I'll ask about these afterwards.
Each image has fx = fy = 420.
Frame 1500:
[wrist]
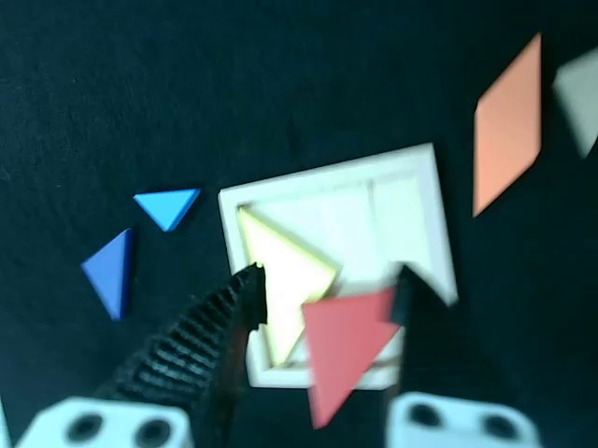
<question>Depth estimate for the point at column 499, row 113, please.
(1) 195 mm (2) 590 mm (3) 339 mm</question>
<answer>1</answer>
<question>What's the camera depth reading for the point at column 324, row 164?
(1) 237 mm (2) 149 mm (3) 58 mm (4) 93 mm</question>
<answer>1</answer>
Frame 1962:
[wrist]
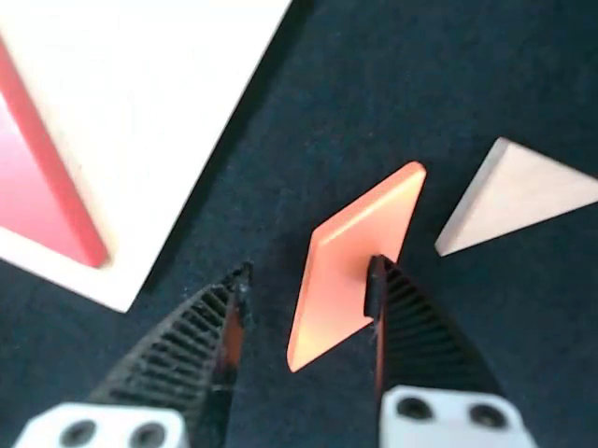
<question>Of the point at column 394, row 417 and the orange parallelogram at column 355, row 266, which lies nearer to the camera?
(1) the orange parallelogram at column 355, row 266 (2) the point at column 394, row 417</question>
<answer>2</answer>
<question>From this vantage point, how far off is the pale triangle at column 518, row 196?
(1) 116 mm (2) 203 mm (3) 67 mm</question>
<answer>1</answer>
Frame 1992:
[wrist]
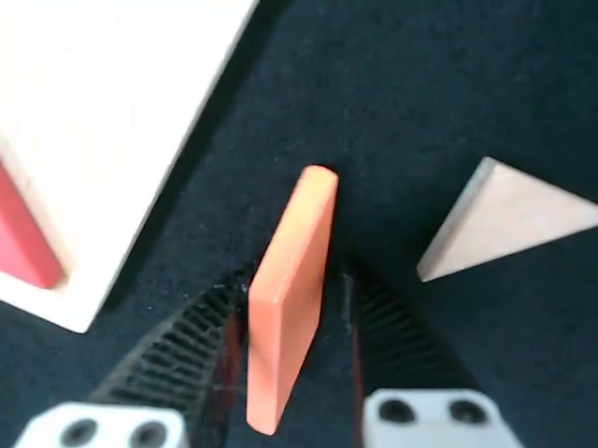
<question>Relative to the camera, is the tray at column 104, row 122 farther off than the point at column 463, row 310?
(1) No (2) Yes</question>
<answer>1</answer>
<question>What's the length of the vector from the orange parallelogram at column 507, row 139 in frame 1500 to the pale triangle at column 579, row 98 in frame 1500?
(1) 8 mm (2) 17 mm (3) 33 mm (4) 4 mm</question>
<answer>3</answer>
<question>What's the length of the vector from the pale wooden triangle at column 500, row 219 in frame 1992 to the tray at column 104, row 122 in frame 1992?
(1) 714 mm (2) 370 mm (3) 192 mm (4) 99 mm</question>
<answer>4</answer>
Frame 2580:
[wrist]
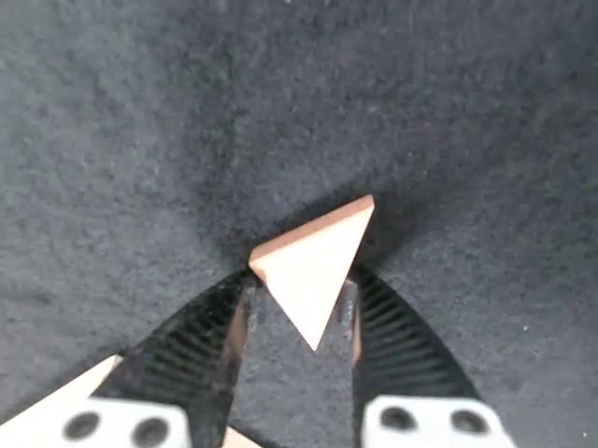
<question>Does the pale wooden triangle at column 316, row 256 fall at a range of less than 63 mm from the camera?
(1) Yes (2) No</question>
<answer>2</answer>
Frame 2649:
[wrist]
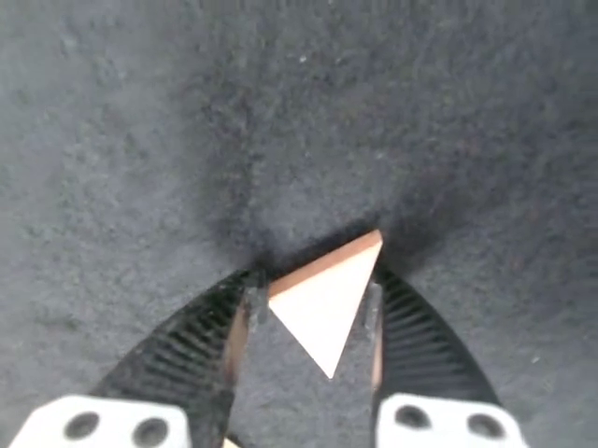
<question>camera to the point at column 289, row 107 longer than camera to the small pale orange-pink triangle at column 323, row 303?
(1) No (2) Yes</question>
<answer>1</answer>
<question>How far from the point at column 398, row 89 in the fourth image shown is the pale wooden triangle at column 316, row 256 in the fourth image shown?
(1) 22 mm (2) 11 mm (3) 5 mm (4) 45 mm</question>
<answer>4</answer>
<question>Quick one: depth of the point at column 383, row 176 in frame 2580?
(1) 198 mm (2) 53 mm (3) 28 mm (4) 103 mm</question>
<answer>4</answer>
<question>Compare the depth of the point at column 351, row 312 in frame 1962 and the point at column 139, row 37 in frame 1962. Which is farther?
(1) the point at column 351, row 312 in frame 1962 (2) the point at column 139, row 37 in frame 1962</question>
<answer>1</answer>
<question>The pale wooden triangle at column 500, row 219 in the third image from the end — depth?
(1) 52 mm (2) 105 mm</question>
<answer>2</answer>
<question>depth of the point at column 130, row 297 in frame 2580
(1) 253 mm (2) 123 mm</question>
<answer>2</answer>
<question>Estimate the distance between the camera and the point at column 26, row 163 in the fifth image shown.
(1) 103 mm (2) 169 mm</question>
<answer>1</answer>
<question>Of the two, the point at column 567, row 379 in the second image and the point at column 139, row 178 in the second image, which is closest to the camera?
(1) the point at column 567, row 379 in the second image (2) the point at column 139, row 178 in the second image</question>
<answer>2</answer>
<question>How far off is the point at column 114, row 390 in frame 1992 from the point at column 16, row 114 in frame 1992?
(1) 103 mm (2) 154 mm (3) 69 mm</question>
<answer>3</answer>
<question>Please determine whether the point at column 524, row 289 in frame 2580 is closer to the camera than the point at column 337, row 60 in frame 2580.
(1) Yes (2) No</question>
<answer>2</answer>
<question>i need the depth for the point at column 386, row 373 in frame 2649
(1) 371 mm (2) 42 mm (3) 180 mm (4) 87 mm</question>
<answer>4</answer>
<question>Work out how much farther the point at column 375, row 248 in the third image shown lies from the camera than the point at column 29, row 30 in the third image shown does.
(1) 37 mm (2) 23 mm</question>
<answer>2</answer>
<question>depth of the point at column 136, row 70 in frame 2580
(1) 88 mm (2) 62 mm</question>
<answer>1</answer>
